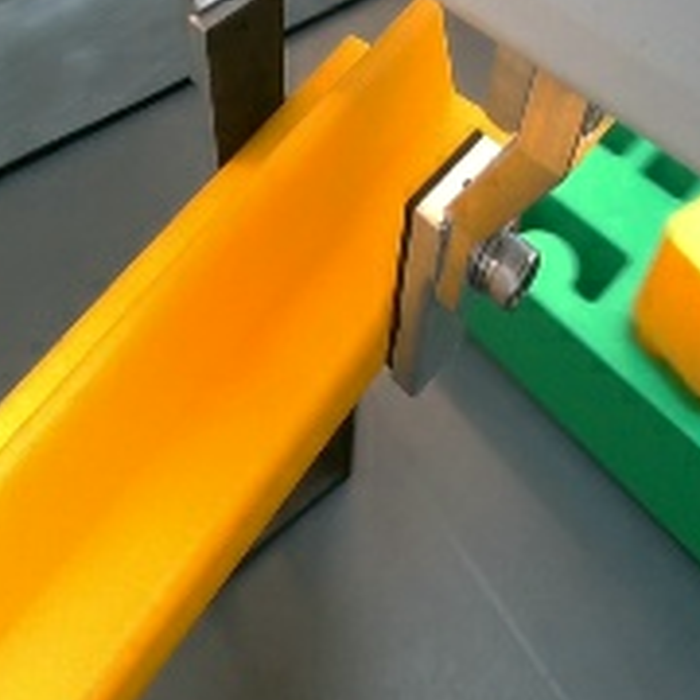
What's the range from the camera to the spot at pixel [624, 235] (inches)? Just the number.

13.4

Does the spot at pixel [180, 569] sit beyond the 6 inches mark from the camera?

No.

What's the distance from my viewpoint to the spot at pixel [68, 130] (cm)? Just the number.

43.4

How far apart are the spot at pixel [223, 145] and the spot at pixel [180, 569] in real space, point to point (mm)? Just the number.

84

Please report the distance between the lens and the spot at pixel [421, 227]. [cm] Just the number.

12.3

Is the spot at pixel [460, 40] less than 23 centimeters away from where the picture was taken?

No.

